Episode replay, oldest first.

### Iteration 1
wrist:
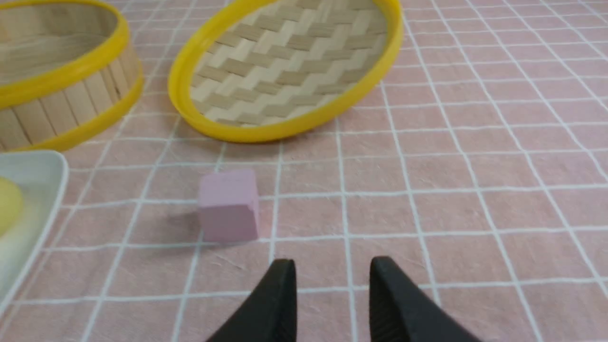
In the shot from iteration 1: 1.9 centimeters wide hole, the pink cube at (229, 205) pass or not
nope

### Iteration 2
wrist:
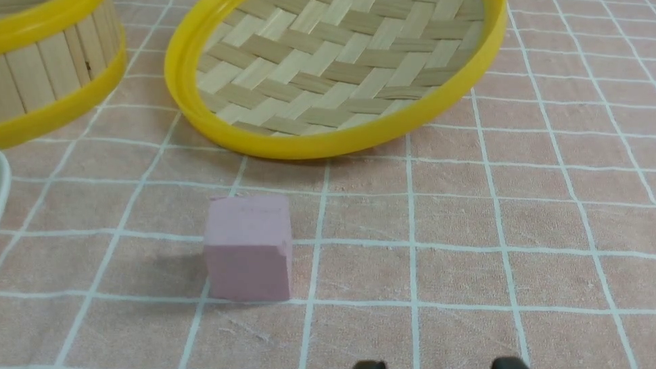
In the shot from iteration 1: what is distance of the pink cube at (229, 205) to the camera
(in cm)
About 25.5 centimeters.
